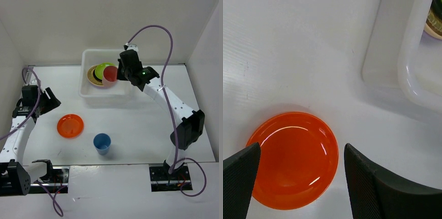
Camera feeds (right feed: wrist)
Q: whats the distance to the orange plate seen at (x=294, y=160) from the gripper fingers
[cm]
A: 16.6 cm
